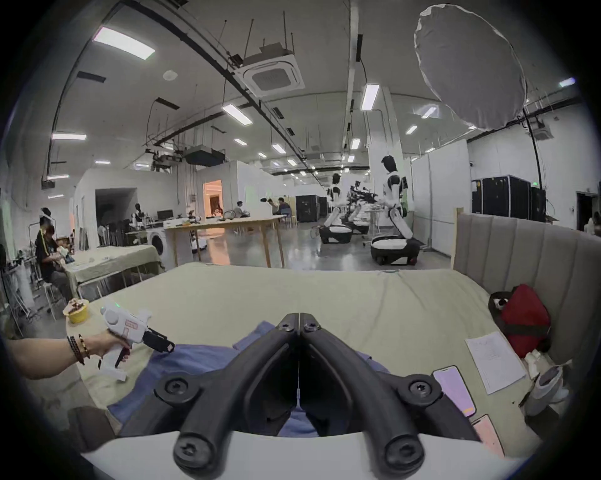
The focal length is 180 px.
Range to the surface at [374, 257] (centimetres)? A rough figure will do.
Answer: Approximately 242cm.
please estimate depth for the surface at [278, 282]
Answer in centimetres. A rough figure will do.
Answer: It's roughly 92cm from the lens.
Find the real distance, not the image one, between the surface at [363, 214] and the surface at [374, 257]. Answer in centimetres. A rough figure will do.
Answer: Around 278cm, point to point.
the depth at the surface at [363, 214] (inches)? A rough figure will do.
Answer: 193in or so.
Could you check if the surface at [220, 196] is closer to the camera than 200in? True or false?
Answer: false
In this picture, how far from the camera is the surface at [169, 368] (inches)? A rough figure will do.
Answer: Depth: 12in.
